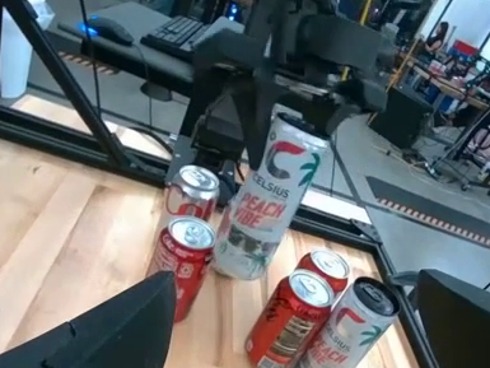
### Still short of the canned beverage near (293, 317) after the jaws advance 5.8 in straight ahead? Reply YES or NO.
YES

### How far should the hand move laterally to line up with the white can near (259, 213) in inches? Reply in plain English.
To line the gripper up with the white can near (259, 213), it needs to move 0.6 in left.

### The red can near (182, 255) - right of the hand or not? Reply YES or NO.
NO

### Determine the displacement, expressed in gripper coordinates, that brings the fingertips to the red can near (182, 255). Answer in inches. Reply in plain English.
Measured from the fingertips in the gripper's frame, the red can near (182, 255) lies 3.7 in left, 5.3 in down and 11.5 in forward.

